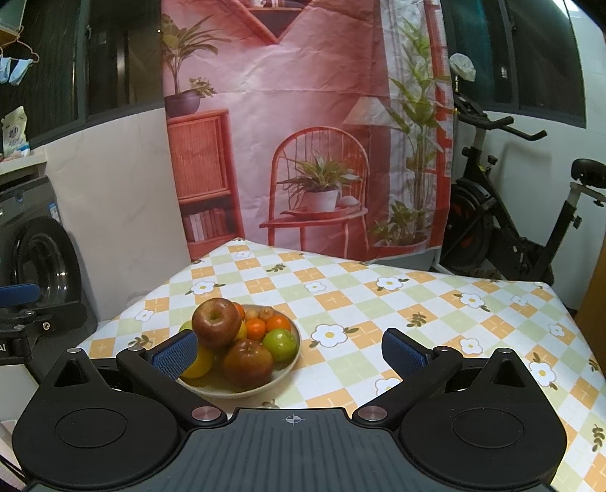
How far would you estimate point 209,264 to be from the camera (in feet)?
2.24

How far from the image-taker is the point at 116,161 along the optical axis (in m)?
1.01

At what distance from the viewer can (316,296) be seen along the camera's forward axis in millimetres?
532

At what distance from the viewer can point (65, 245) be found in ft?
3.11

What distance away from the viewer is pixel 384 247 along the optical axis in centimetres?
124.5

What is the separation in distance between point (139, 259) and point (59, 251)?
1.336 feet

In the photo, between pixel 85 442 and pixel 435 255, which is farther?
pixel 435 255

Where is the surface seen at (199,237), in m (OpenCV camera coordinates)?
(-0.323, -0.095, 0.970)

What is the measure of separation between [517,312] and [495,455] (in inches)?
21.77

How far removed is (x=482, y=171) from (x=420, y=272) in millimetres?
920

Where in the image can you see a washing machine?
(41, 265)

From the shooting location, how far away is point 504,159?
1.14 m

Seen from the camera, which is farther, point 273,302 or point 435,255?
point 435,255

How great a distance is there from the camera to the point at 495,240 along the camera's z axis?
110.3 centimetres

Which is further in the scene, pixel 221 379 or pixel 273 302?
pixel 273 302

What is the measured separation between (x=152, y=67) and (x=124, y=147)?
0.42 metres

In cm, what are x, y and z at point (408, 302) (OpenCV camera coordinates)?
(22.0, 7.1, 49.0)

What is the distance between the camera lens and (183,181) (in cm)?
87.2
